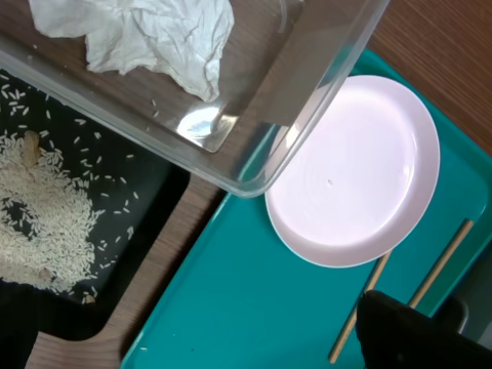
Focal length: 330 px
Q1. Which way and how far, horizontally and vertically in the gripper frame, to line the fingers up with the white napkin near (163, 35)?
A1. Left by 2.8 centimeters and up by 6.4 centimeters

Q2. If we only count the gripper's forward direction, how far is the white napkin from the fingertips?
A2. Roughly 21.7 centimeters

